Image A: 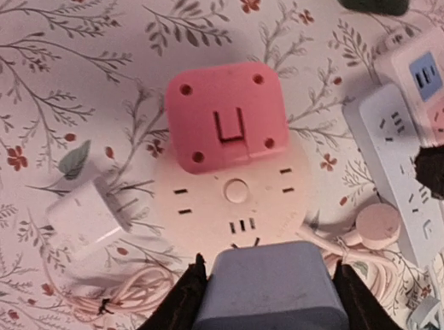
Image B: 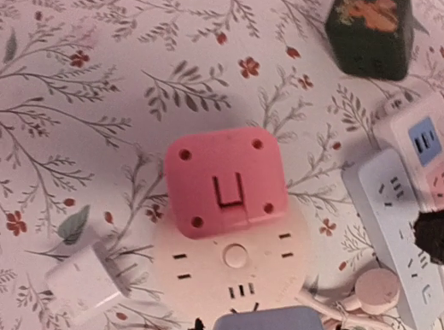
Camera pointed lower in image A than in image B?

Yes.

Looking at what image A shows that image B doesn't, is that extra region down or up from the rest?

Down.

